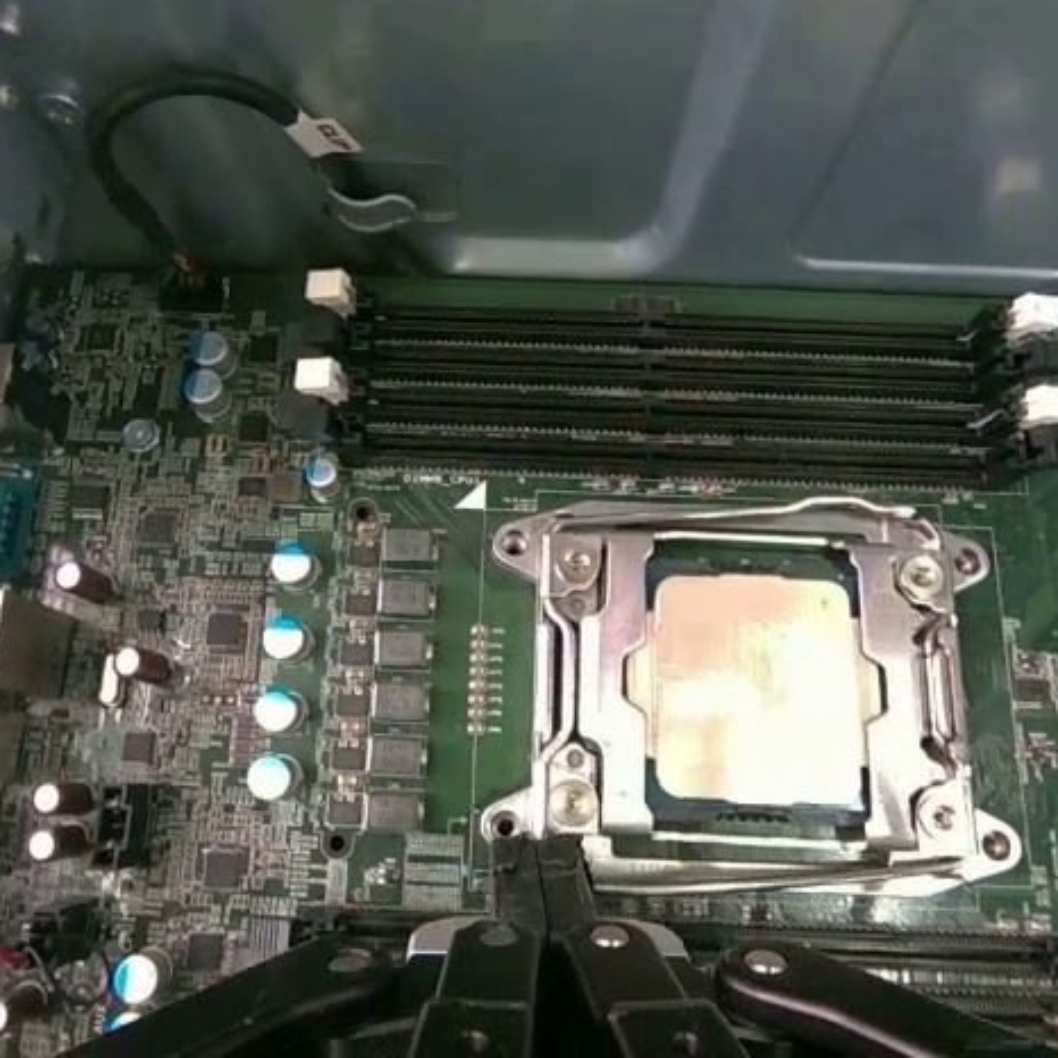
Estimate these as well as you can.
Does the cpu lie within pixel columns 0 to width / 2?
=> No.
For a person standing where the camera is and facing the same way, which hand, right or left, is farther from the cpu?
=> Left.
